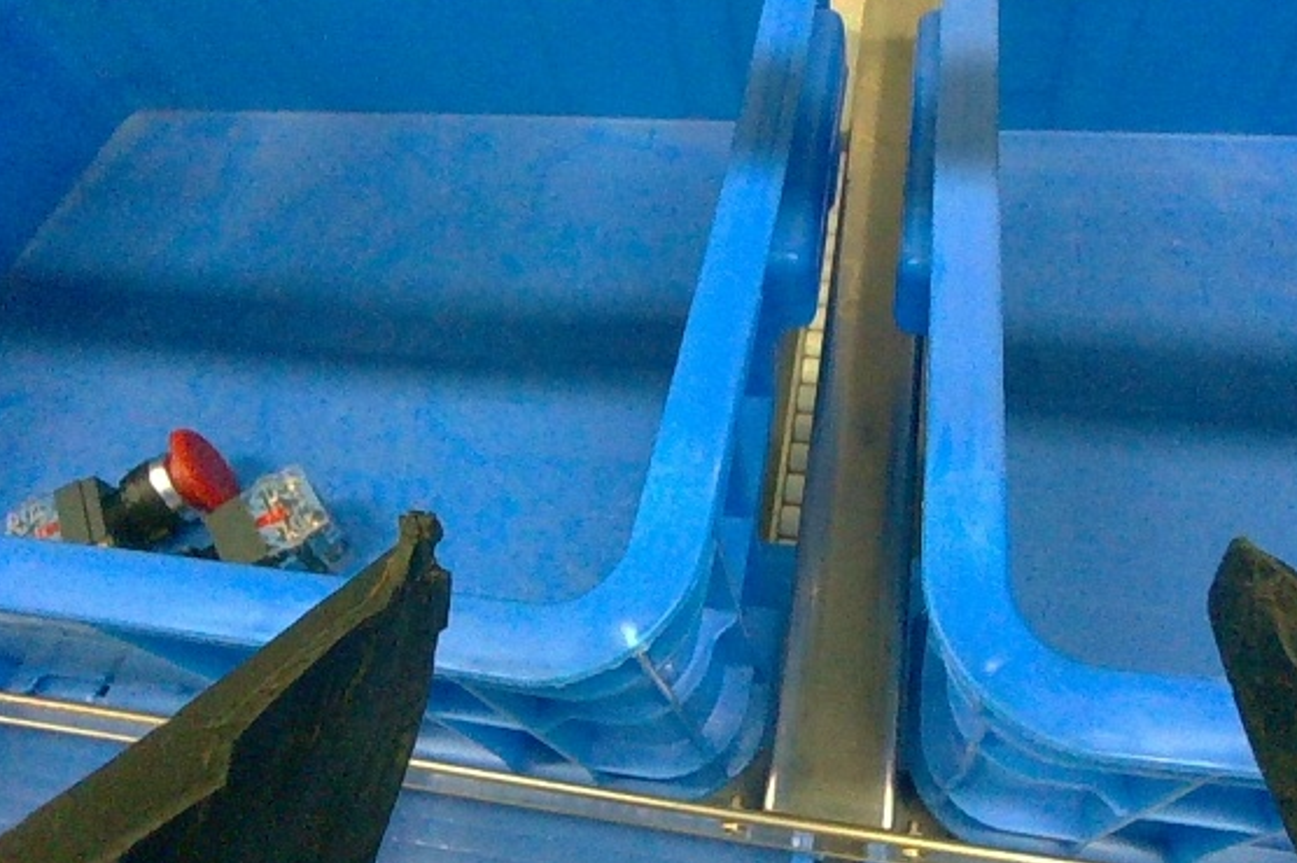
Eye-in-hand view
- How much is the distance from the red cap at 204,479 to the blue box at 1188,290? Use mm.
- 395 millimetres
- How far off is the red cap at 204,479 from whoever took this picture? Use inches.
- 13.8 inches
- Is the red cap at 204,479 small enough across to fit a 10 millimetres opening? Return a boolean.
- False
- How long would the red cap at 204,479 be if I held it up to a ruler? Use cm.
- 3.4 centimetres
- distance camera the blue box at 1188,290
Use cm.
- 38.4 centimetres
